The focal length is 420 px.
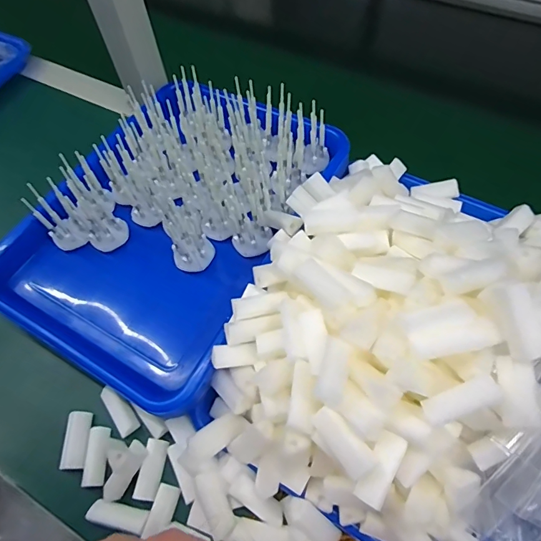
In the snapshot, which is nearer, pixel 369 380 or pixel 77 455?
pixel 369 380

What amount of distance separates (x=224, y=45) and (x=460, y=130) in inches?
36.40

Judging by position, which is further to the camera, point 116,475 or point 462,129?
point 462,129

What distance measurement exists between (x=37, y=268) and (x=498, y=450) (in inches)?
16.71

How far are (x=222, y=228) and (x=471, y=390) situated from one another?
261 mm

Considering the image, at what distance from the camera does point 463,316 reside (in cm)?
27.3

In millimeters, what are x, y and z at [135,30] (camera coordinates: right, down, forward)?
(-149, -265, 461)

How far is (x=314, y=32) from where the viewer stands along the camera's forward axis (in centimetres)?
144.1

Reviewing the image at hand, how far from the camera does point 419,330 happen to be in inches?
10.82

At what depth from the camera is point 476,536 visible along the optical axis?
282mm

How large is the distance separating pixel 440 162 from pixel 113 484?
1556 millimetres

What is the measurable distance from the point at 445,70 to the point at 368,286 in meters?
1.337

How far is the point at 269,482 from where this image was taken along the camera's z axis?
310mm

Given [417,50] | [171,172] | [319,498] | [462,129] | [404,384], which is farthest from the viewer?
[462,129]

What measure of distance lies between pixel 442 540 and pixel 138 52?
536 millimetres

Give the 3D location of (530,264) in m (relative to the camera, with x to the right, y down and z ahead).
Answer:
(0.193, -0.004, 0.316)

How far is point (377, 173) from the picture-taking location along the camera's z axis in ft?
1.328

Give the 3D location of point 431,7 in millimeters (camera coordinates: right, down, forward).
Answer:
(467, -762, 1216)

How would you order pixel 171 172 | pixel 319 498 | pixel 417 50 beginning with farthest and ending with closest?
pixel 417 50, pixel 171 172, pixel 319 498

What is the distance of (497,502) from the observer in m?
0.277

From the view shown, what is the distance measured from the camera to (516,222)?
0.375 metres

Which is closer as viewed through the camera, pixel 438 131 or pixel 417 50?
pixel 417 50

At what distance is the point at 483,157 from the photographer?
146.3 centimetres
